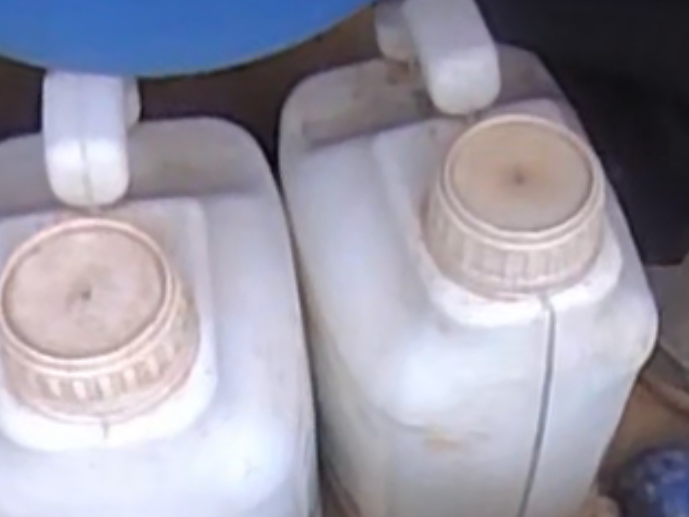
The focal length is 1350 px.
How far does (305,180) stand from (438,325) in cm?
11.2

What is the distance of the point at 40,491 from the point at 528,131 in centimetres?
22.1

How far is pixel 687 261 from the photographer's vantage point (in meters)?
0.763

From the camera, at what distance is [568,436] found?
586 millimetres

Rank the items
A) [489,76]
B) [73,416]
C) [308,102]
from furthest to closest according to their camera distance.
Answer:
1. [308,102]
2. [489,76]
3. [73,416]

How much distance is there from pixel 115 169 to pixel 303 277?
0.357 feet

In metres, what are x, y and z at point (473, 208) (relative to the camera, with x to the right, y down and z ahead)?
(0.047, -0.018, 0.490)

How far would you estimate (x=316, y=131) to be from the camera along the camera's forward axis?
619 mm

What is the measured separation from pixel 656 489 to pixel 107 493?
11.45 inches

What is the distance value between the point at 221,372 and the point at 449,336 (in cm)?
8.6

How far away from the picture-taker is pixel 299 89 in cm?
63.0

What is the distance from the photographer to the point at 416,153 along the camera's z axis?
538 millimetres

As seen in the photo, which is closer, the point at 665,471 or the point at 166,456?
the point at 166,456

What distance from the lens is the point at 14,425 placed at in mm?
482

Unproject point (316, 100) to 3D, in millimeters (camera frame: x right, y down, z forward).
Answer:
(-12, -73, 627)

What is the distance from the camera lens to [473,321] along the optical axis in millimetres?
506

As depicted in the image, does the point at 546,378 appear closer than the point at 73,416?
No

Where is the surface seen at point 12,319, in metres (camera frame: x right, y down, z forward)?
(-0.111, 0.020, 0.463)

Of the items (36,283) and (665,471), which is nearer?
(36,283)

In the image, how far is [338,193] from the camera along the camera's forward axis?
0.573 m

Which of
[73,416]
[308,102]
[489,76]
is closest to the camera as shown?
[73,416]

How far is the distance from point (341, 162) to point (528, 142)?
10.2cm

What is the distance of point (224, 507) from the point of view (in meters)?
0.516
